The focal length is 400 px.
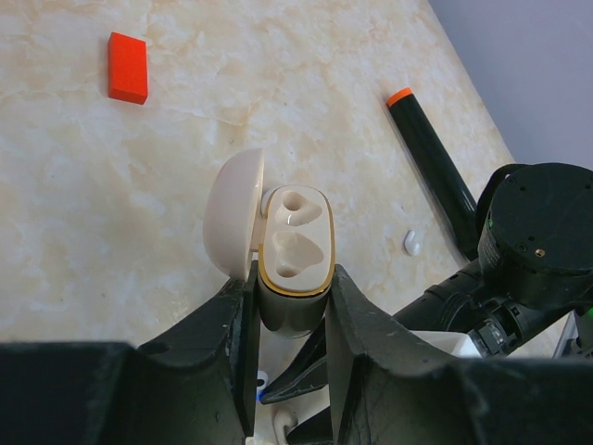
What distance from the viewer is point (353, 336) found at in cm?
8.2

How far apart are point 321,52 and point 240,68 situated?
13.0 cm

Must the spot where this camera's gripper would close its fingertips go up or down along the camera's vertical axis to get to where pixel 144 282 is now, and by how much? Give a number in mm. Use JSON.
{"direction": "down", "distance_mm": 21}

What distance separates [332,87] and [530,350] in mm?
440

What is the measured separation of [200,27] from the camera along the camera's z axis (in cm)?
36.8

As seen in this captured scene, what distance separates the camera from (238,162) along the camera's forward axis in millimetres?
126

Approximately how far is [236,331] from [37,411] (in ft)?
0.19

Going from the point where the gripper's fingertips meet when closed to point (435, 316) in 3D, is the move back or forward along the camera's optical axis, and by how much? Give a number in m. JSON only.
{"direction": "forward", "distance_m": 0.088}

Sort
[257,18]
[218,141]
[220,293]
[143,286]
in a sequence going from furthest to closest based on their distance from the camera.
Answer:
[257,18] → [218,141] → [143,286] → [220,293]

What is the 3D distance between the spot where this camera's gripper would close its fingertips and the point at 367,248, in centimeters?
27.1

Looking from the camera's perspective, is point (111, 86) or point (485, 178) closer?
point (111, 86)

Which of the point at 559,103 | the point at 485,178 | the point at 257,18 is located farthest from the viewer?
the point at 559,103

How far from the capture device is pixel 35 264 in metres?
0.23

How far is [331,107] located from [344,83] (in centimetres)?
5.0

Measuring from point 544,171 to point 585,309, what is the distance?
0.10 m

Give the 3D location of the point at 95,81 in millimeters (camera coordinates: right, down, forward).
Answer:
(-147, -104, 290)

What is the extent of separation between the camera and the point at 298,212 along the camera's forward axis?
0.13 meters

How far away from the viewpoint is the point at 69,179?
0.26m

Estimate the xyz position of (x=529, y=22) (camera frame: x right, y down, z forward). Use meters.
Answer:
(0.396, -0.340, 0.678)

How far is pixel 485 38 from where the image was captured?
28.71 inches

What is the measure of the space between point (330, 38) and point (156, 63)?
246 millimetres

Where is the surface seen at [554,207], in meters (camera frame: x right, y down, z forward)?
(0.117, -0.007, 0.182)

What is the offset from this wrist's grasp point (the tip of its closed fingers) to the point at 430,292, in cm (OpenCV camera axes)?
(8.7, 2.5, 10.6)

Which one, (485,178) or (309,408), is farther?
(485,178)

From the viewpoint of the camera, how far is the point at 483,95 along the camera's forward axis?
2.515 feet

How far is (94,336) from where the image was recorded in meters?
0.24
